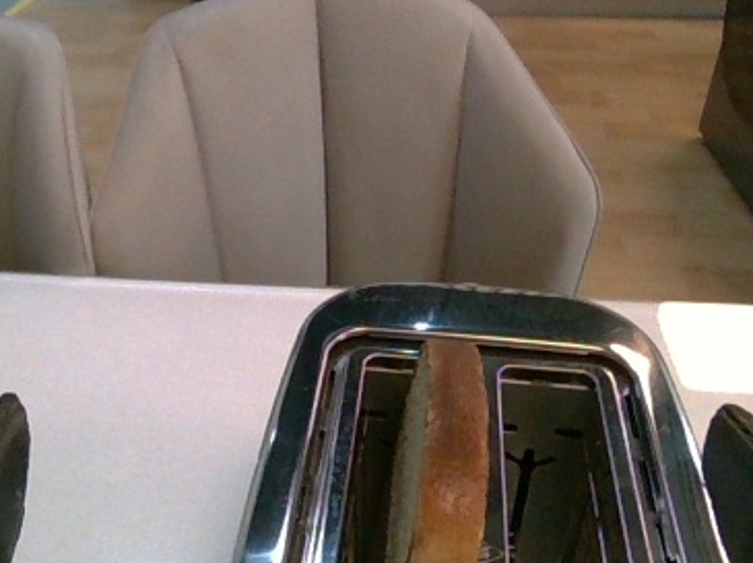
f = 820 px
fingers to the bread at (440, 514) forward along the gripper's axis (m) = 0.079
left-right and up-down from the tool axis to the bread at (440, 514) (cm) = right by 3.0, down by 10.3
